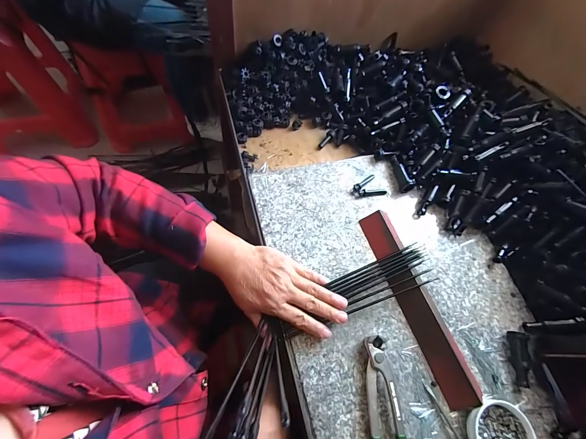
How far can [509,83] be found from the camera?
59.0cm

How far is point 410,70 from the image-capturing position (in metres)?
0.523

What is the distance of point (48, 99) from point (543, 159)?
65.52 inches

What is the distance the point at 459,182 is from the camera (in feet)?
1.470

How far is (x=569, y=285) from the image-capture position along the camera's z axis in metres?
0.377

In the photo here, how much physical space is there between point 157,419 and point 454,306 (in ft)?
1.254

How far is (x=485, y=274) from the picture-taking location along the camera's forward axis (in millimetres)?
417

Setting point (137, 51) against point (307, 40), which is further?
point (137, 51)

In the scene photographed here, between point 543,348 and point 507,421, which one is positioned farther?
point 543,348

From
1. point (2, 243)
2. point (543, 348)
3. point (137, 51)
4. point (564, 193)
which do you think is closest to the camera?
point (2, 243)

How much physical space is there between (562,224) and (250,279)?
45.5 centimetres

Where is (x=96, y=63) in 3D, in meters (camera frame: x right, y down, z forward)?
(-0.739, -0.587, 1.029)

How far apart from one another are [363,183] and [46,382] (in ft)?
1.372

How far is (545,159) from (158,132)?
4.664 ft

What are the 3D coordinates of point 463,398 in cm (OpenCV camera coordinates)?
(20.6, 21.5, 32.9)

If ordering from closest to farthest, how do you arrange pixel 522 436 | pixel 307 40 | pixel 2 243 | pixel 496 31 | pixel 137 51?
pixel 2 243, pixel 522 436, pixel 307 40, pixel 496 31, pixel 137 51

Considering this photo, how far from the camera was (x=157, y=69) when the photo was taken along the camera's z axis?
104.2cm

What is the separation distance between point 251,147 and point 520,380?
0.512 m

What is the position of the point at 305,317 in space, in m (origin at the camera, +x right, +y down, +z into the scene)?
(0.016, 0.118, 0.330)

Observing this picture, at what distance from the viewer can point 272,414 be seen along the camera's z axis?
1.069 ft

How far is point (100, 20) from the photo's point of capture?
0.860m

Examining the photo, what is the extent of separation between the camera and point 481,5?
56.4 cm

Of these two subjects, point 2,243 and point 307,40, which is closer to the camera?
point 2,243
